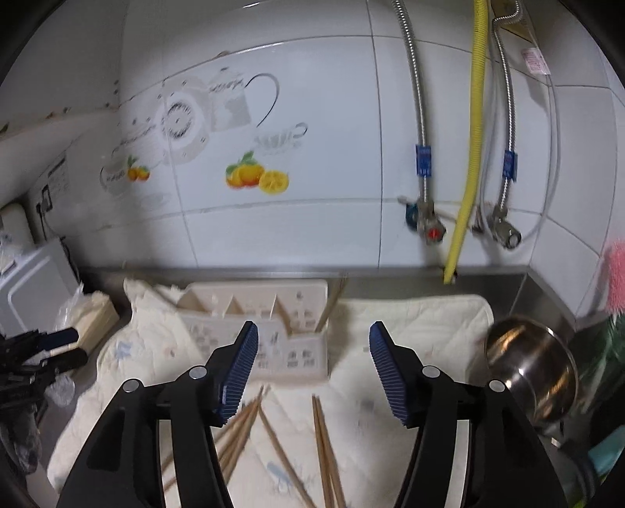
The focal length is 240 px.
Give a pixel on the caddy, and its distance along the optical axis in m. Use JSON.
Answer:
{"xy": [257, 308], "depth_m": 0.325}

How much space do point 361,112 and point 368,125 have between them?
0.020 meters

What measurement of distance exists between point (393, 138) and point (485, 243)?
0.772ft

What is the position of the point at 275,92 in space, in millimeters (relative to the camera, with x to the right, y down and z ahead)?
(-50, -238, 264)

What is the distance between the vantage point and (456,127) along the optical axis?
0.251 m

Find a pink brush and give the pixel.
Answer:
[618,277]

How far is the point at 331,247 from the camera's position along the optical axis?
37.7 cm

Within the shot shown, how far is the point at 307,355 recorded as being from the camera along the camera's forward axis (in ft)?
0.954

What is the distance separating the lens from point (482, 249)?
33.9cm

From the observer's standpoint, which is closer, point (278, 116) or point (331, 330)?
point (278, 116)

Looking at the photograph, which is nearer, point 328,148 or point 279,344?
point 279,344

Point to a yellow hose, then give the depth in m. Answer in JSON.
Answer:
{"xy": [469, 175], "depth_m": 0.263}

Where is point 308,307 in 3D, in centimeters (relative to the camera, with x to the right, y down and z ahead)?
(-0.5, 5.6, 31.8)

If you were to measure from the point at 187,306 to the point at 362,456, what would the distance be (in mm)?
298

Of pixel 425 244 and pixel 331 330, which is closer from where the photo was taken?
pixel 425 244

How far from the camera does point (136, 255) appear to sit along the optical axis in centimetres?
44.0

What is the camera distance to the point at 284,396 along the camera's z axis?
1.004ft

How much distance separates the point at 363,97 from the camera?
25.6 centimetres

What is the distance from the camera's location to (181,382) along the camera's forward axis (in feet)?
0.221

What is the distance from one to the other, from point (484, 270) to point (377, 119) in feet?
0.989
